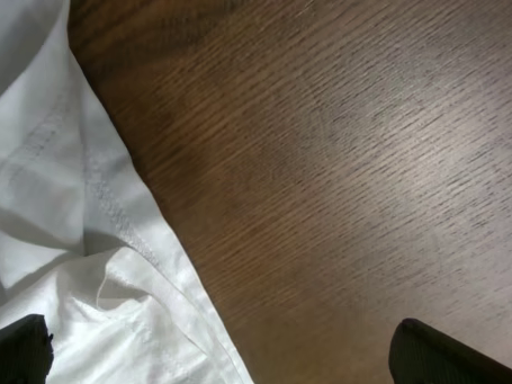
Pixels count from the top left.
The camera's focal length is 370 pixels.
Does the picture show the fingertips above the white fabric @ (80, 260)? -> No.
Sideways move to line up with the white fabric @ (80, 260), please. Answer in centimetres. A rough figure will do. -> 6 centimetres left or so.
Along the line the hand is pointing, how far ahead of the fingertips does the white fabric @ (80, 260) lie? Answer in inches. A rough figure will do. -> Approx. 2 inches.
